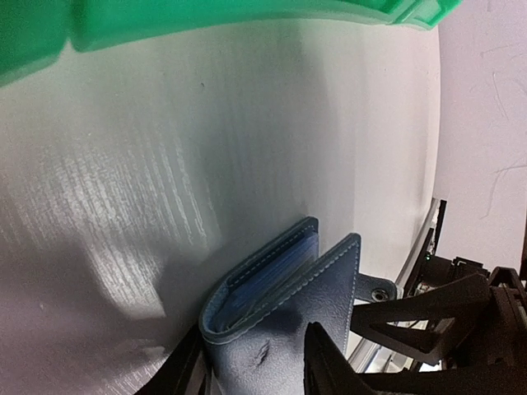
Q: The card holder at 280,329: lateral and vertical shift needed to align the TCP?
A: 0.9 cm to the right and 0.6 cm up
